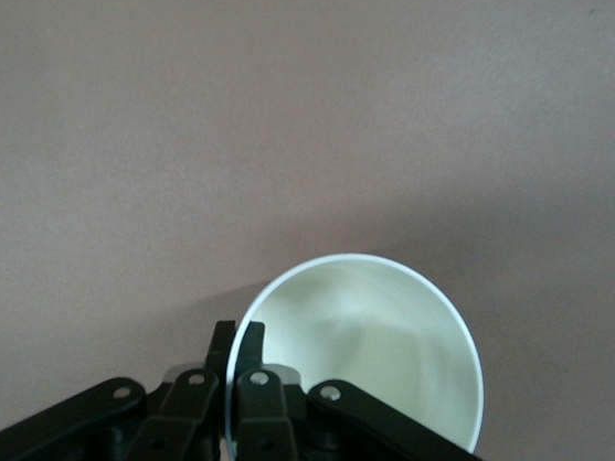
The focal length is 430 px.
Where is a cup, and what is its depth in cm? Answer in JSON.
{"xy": [356, 318], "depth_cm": 19.4}
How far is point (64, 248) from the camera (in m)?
0.22
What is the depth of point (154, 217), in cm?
22.0
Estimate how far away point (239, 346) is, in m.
0.14
